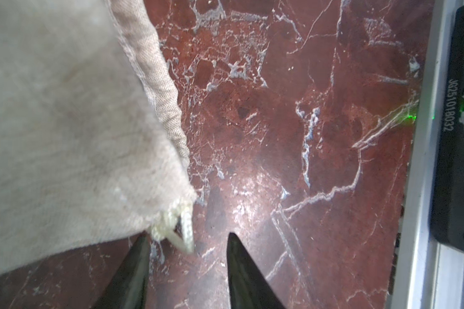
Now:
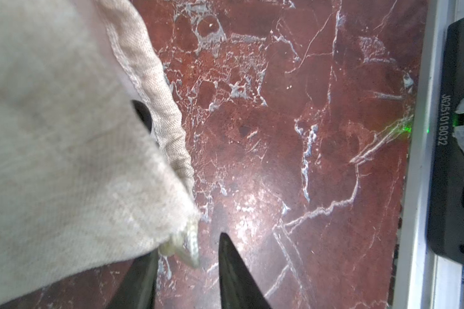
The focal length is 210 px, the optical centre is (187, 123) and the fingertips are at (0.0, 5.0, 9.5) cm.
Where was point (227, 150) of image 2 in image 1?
[224, 132]
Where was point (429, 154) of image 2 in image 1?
[434, 140]
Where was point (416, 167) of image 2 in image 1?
[420, 154]
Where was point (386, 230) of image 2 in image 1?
[388, 218]
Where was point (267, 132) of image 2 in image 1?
[266, 114]
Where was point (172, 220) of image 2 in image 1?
[163, 193]
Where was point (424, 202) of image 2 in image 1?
[427, 190]
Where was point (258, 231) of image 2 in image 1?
[256, 216]
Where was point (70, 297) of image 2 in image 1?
[57, 281]
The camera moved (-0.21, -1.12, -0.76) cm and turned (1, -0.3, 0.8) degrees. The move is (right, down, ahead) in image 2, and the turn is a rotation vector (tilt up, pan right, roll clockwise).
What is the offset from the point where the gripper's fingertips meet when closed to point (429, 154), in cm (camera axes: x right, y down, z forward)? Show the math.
In image 1: (434, 140)
Lens distortion: small, but non-square pixels can throw off triangulation
Depth ≈ 17.5 cm
Right of the camera ≈ 20.3 cm
Down from the camera ≈ 2.4 cm
Offset = (right, down, depth) - fingertips = (20.3, 2.4, 17.5) - (0.0, 5.0, 9.5) = (20.3, -2.6, 8.0) cm
If I closed now, would that point be between the fingertips? no
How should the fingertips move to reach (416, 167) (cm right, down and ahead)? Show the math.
In image 1: (420, 154)
Lens distortion: small
Corrected for the turn = (420, 154) rotated by (-1, 0.3, -0.8) degrees = (424, 155)
Disparity in y = 155 - 167 = -12 px
Pixels from centre = 155 - 123 = 32 px
Depth = (focal length × move down - pixels from centre × move ahead) / disparity = (210 × (-1.12) - 32 × (-0.76)) / (-12) = (-235.2 - (-24.32)) / (-12) = -210.88 / (-12) = 17.6 cm
Right of the camera ≈ 19.3 cm
Down from the camera ≈ 3.5 cm
Offset = (right, down, depth) - fingertips = (19.3, 3.5, 17.6) - (0.0, 5.0, 9.5) = (19.3, -1.5, 8.1) cm
If I closed now, would that point be between the fingertips? no
